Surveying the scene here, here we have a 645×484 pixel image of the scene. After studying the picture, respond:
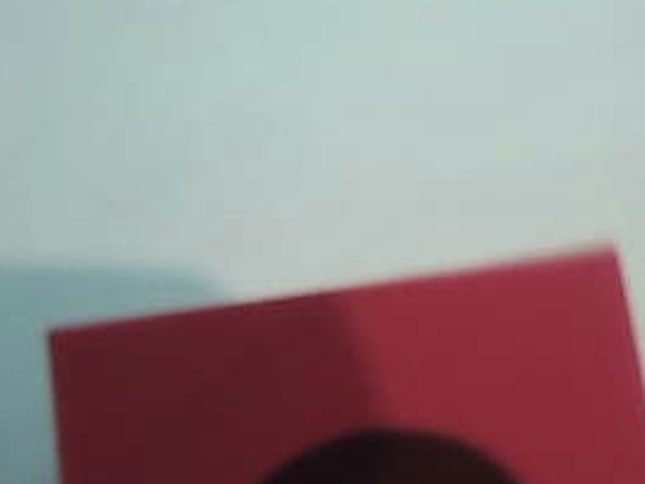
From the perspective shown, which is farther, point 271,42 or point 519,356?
point 271,42

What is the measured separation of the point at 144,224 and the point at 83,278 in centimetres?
1.0

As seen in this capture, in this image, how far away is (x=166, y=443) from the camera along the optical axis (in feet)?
0.30

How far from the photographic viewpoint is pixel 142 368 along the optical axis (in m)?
0.09

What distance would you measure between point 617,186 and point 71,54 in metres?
0.08

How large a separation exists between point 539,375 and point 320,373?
0.02 m

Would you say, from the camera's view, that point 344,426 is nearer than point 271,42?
Yes

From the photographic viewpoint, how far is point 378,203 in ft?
0.50

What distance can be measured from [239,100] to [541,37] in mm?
44

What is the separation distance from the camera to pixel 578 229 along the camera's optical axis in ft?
0.50

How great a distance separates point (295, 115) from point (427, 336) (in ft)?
0.23

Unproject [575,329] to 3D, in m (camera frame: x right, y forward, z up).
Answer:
(0.021, 0.091, -0.007)

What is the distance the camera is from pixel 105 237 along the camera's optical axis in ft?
0.49

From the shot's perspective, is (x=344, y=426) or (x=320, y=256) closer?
(x=344, y=426)

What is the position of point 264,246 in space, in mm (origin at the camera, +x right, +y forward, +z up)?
(-8, 151, -1)

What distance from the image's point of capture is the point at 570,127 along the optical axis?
0.15m

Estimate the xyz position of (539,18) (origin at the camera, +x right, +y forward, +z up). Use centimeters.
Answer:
(3.1, 15.9, 3.3)

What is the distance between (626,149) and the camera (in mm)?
154

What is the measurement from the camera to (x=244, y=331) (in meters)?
0.09

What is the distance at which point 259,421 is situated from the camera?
0.302ft
